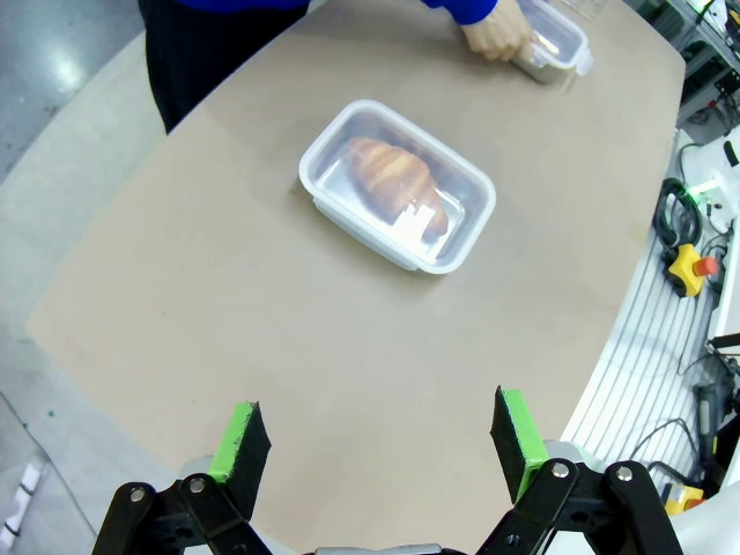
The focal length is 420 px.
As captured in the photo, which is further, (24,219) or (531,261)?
(24,219)

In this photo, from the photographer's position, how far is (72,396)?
45.07 inches

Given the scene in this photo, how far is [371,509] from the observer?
0.404 m

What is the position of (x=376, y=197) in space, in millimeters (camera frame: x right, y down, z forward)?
(7, -94, 446)

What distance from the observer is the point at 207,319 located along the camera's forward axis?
1.364ft

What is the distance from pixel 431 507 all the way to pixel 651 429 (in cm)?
51.5

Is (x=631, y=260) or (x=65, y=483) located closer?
(x=631, y=260)

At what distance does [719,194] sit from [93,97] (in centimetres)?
213.3

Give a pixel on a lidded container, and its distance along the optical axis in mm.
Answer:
(397,183), 436 mm

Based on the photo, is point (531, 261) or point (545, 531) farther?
point (531, 261)

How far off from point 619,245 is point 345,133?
408 millimetres

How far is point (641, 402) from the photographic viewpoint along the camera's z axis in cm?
64.3

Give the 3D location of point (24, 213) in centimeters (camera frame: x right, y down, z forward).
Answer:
(-134.1, -27.5, 122.7)

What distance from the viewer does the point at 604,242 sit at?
0.524 meters

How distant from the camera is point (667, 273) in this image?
703 millimetres

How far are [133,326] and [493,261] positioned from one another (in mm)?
413

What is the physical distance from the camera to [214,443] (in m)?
0.391

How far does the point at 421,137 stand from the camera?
0.436m
